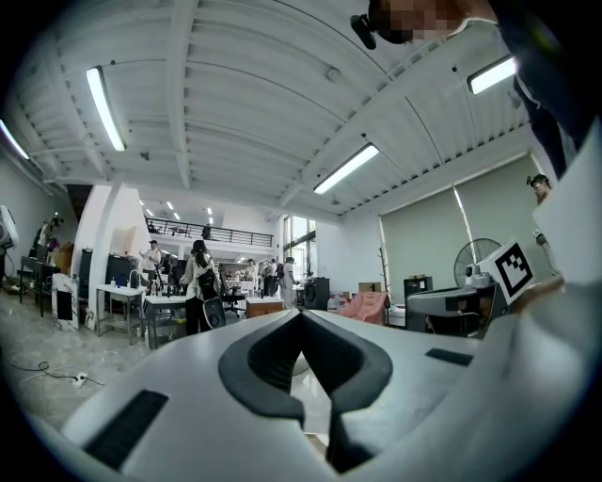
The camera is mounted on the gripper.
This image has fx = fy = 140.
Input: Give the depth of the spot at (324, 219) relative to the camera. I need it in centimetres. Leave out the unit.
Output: 383
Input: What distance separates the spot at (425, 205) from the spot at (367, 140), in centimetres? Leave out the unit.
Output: 198
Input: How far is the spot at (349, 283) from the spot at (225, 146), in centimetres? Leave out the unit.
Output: 406
